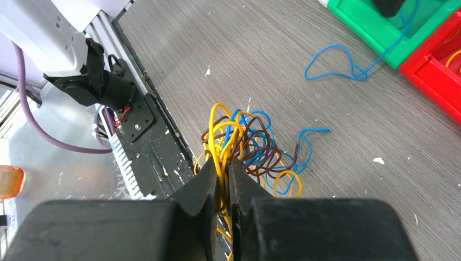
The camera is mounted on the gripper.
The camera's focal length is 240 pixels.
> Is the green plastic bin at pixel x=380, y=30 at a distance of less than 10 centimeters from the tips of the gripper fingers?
No.
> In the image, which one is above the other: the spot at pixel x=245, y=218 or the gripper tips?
The gripper tips appear above the spot at pixel x=245, y=218 in the image.
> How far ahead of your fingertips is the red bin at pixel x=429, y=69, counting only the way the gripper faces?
That'd be 10.6 centimeters.
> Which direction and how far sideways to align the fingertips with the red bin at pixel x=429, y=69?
Should be 19.5 centimeters to the right.
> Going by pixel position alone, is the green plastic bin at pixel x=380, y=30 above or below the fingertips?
The green plastic bin at pixel x=380, y=30 appears above the fingertips in the photo.
